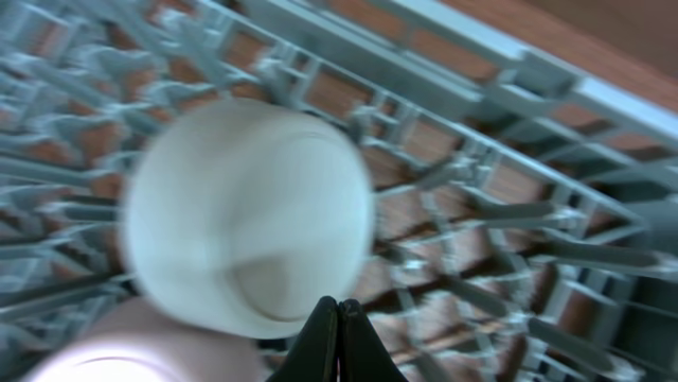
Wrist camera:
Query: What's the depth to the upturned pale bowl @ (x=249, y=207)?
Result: 13.8 centimeters.
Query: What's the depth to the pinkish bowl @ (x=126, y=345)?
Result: 14.8 centimeters.
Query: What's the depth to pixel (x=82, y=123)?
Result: 23.1 centimeters.
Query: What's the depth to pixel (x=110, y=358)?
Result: 14.4 centimeters.
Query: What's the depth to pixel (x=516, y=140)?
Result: 23.9 centimeters.
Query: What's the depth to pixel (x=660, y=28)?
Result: 24.9 centimeters.
